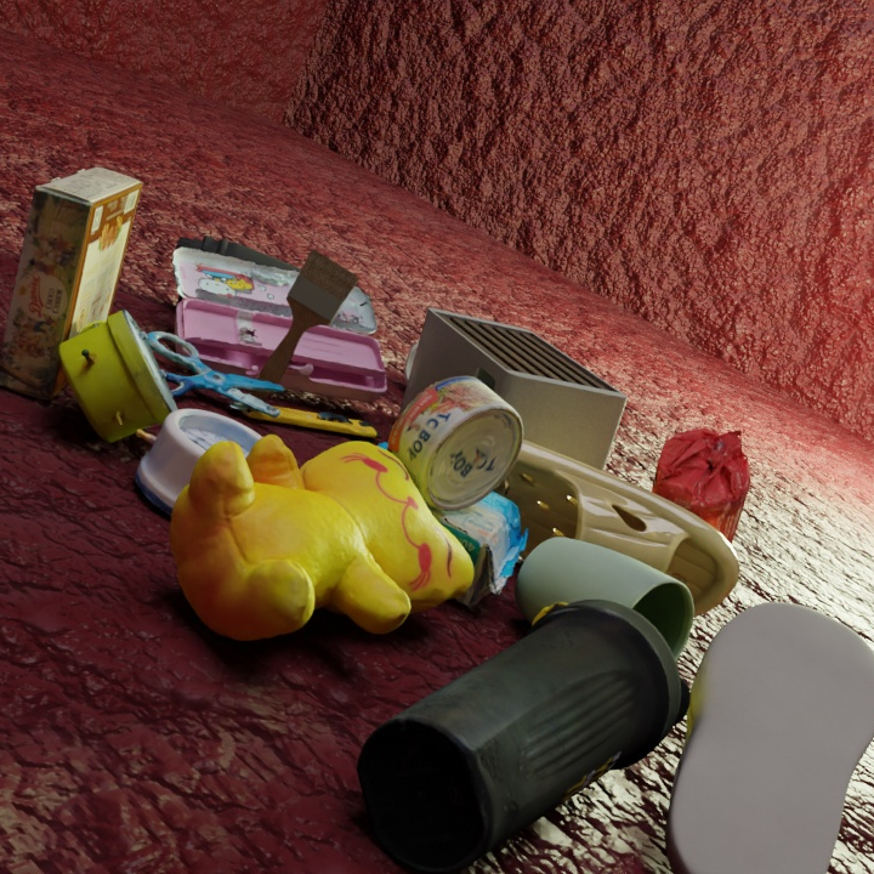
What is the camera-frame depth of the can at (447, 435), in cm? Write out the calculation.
Edges: (421, 495), (511, 405)
True size across the line of sight: about 8.5 cm
Size in the image = sqrt((511 - 421)^2 + (495 - 405)^2) = 127 px
Focal length: about 1110 px
Distance from the camera = focal length * true size / size in the image = 1110 * 8.5 / 127 = 74.3 cm
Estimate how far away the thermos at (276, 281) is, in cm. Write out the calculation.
Edges: (173, 261), (371, 303)
True size across the line of sight: about 20.6 cm
Size in the image = sqrt((371 - 173)^2 + (303 - 261)^2) = 202 px
Distance from the camera = focal length * true size / size in the image = 1110 * 20.6 / 202 = 113.2 cm
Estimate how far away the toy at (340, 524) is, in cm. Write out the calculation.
Edges: (170, 549), (465, 549)
True size across the line of sight: about 17.2 cm
Size in the image = 465 - 170 = 295 px
Distance from the camera = focal length * true size / size in the image = 1110 * 17.2 / 295 = 64.7 cm
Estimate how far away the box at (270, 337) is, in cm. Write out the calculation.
Edges: (176, 333), (369, 333)
True size across the line of sight: about 18.2 cm
Size in the image = 369 - 176 = 193 px
Distance from the camera = focal length * true size / size in the image = 1110 * 18.2 / 193 = 104.7 cm
